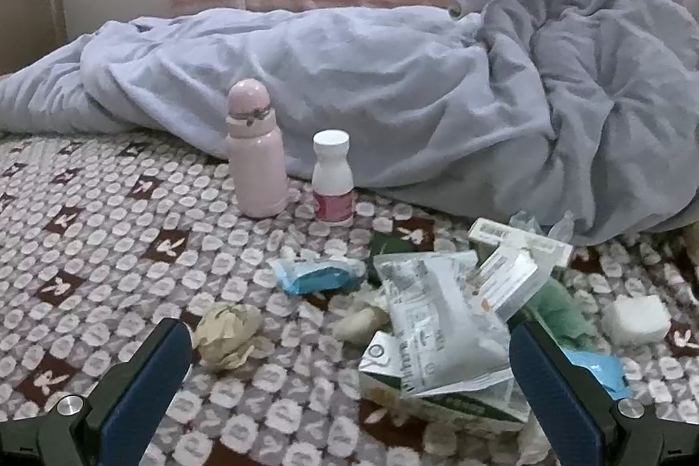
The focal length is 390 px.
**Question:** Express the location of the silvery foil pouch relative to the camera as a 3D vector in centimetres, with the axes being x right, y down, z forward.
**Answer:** (5.7, 6.8, 24.2)

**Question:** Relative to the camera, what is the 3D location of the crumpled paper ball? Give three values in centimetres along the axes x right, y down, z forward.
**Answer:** (-9.3, 8.8, 28.1)

